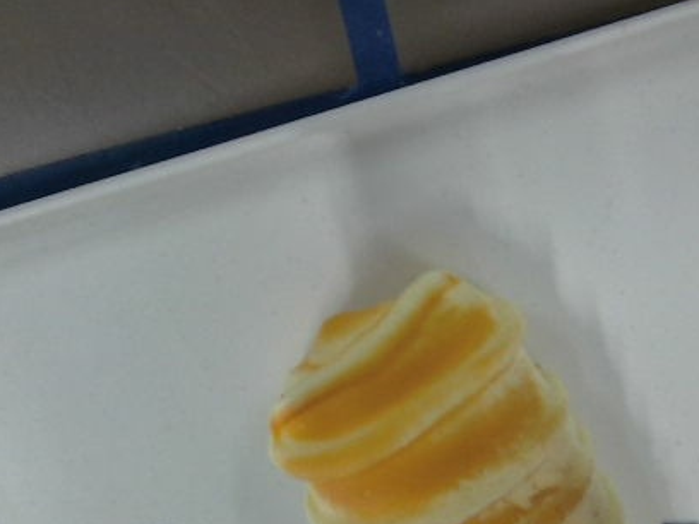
Say the depth of the spot at pixel x=127, y=9. Answer in cm. A rough figure will do.
Its depth is about 17 centimeters.
The spot at pixel x=120, y=127: less than 40 centimeters from camera?
Yes.
Is the spot at pixel x=179, y=461 or is the spot at pixel x=514, y=442 the farther one from the camera?
The more distant is the spot at pixel x=179, y=461.
Tell me how far into the scene the spot at pixel x=442, y=62 sits, measured from the camera. Answer in cm. A rough figure will do.
I'd say 17 centimeters.
Quick one: depth of the spot at pixel x=571, y=468, in cm? A rough figure will do.
I'd estimate 18 centimeters.
The spot at pixel x=338, y=83 is how far from the camera, in cm? A rough figure will do.
Around 18 centimeters.
